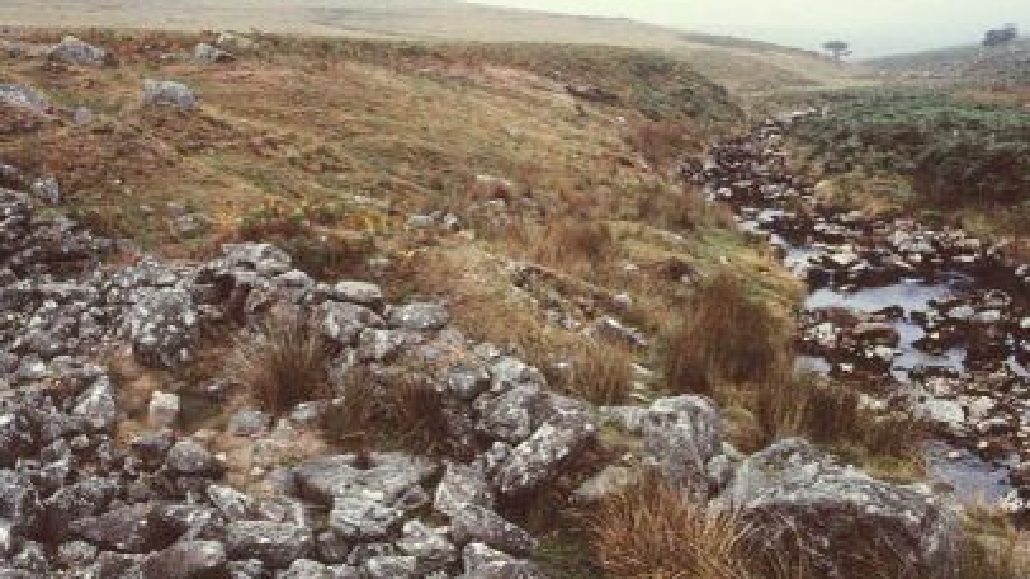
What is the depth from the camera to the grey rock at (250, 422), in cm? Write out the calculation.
Opposite edges: (229, 420), (271, 424)
Real span across the view ≈ 33.9 cm
Apparent span = √((271 - 229)² + (424 - 420)²) = 42 px
Focal length ≈ 960 px
Distance from the camera = focal length · real span / apparent span = 960 · 33.9 / 42 = 774.9 cm
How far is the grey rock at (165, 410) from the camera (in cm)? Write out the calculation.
Opposite edges: (161, 390), (161, 427)
Real span across the view ≈ 28.9 cm
Apparent span = 427 - 390 = 37 px
Distance from the camera = focal length · real span / apparent span = 960 · 28.9 / 37 = 749.8 cm
